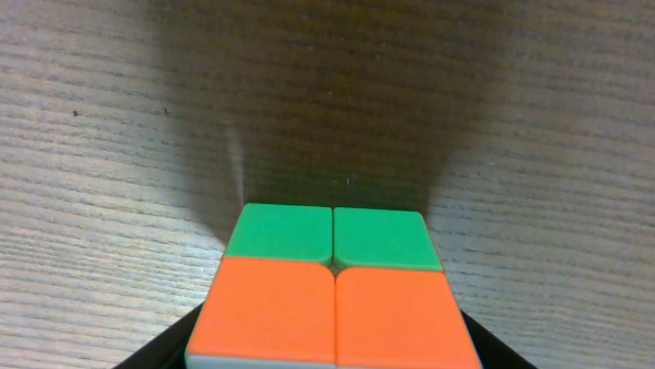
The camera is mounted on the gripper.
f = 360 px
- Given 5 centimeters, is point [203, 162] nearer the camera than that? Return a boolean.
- false
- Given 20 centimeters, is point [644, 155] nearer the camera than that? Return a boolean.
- true
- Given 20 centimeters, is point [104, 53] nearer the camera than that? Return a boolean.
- true
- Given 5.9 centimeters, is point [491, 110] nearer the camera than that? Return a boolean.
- false
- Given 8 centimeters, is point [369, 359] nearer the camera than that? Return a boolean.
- true
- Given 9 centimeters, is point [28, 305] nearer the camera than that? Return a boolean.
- false
